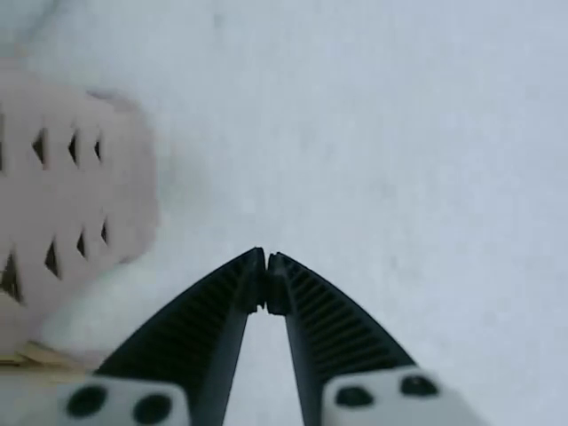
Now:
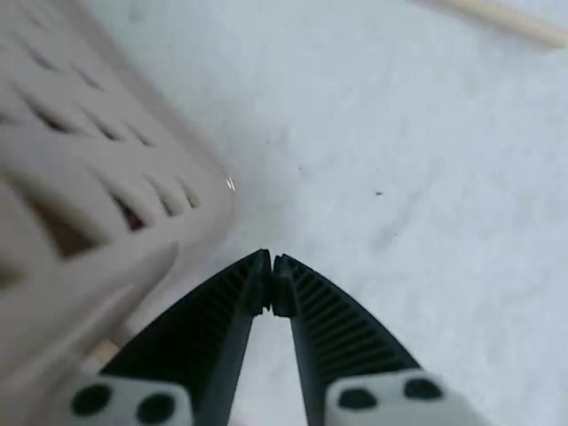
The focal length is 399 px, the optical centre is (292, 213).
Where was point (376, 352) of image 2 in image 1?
on the gripper
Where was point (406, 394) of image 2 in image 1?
on the gripper
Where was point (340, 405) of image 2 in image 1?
on the gripper
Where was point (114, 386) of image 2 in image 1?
on the gripper
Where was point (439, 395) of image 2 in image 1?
on the gripper
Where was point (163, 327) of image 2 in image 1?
on the gripper
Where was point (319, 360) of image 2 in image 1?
on the gripper
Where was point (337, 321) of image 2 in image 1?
on the gripper
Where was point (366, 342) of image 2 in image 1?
on the gripper
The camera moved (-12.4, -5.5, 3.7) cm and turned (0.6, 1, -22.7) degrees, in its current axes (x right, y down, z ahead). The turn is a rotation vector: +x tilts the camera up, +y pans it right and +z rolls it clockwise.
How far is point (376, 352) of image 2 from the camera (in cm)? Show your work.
In image 1: it moves with the camera, so can't triangulate
Depth by eye ~ 9.1 cm
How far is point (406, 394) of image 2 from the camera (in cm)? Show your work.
In image 1: it moves with the camera, so can't triangulate
Depth by eye ~ 7.7 cm
